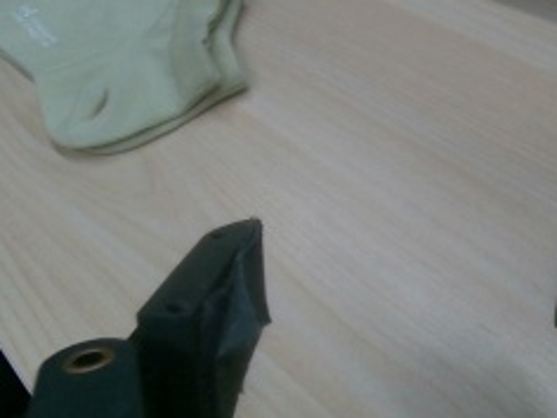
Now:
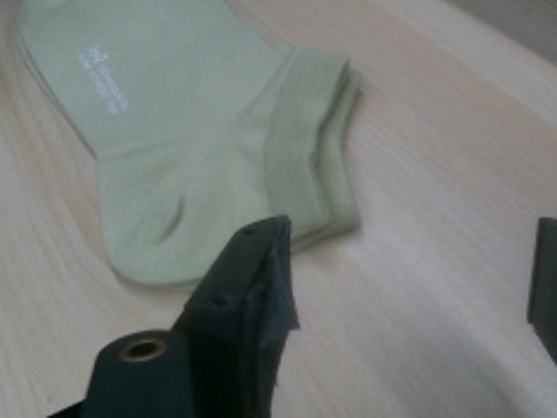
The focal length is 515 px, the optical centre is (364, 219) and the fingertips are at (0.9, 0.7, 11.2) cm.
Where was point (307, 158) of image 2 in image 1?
[201, 42]
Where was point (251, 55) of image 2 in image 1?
out of view
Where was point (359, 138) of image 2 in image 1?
[247, 35]
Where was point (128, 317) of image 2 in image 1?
[72, 178]
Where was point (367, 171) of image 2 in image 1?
[253, 55]
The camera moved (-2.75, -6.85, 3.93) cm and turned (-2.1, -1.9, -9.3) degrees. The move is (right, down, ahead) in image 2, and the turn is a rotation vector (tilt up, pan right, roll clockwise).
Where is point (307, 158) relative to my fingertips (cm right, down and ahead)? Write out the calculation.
Match in image 1: (201, 42)
Lens distortion: small
With the camera's turn undone = (201, 42) rotated by (2.1, 1.9, 9.3) degrees = (250, -1)
Disparity in y = -1 − 158 = -159 px
Pixels from centre = -1 − 219 = -220 px
Depth = (focal length × move down − pixels from centre × move ahead) / disparity = (515 × (-6.85) − (-220) × 3.93) / (-159) = (-3527.75 − (-864.6)) / (-159) = -2663.15 / (-159) = 16.7 cm
Right of the camera = (x − centre x) × depth / focal length = (307 − 364) × 16.7 / 515 = -1.8 cm
Down from the camera = (y − centre y) × depth / focal length = (158 − 219) × 16.7 / 515 = -2.0 cm
From the fingertips = (right, down, depth) − fingertips = (-1.8, -2.0, 16.7) − (0.9, 0.7, 11.2) = (-2.7, -2.7, 5.5) cm
Between the fingers? no
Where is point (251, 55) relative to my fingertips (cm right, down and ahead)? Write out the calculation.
Match in image 1: out of view, so can't triangulate
Estimated depth ≈ 20.5 cm
Right of the camera = (x − centre x) × depth / focal length = (251 − 364) × 20.5 / 515 = -4.5 cm
Down from the camera = (y − centre y) × depth / focal length = (55 − 219) × 20.5 / 515 = -6.5 cm
From the fingertips = (right, down, depth) − fingertips = (-4.5, -6.5, 20.5) − (0.9, 0.7, 11.2) = (-5.4, -7.2, 9.3) cm
Between the fingers? no
